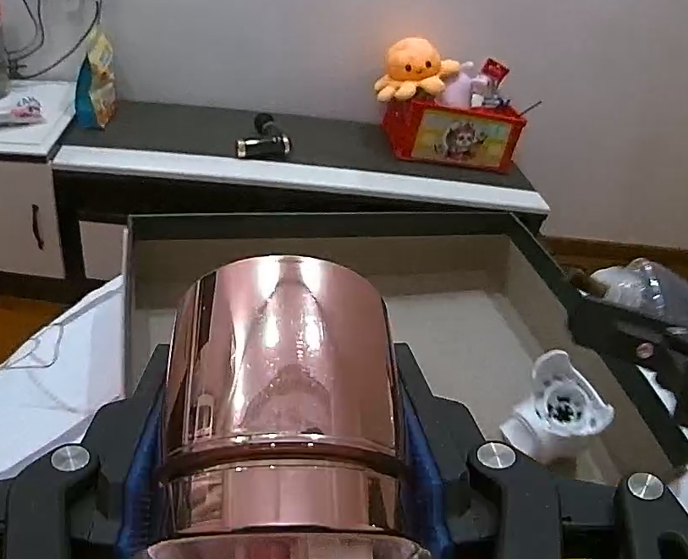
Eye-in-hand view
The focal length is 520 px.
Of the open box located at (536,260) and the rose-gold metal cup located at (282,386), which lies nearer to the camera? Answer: The rose-gold metal cup.
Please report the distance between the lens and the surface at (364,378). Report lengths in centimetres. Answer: 9.1 centimetres.
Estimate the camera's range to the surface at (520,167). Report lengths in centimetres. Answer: 157.3 centimetres.
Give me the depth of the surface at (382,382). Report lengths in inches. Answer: 3.7 inches.
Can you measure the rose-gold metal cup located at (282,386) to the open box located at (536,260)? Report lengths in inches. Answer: 12.4 inches.
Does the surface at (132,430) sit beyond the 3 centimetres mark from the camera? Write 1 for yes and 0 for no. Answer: 1
